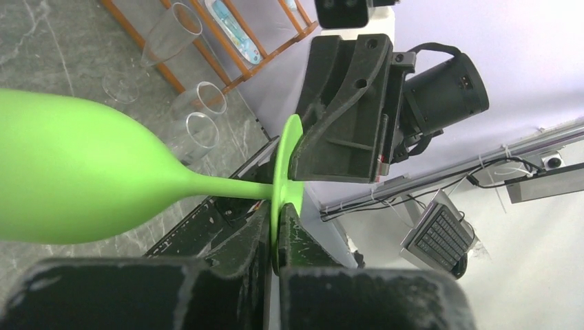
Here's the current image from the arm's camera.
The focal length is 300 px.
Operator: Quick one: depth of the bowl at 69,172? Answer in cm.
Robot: 12.5
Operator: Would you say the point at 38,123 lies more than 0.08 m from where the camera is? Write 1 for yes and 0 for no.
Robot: 1
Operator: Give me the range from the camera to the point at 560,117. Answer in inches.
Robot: 26.7
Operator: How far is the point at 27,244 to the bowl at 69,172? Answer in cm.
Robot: 35.1
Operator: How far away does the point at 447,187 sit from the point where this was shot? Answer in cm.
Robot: 79.4
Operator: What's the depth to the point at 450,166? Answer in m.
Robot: 0.789
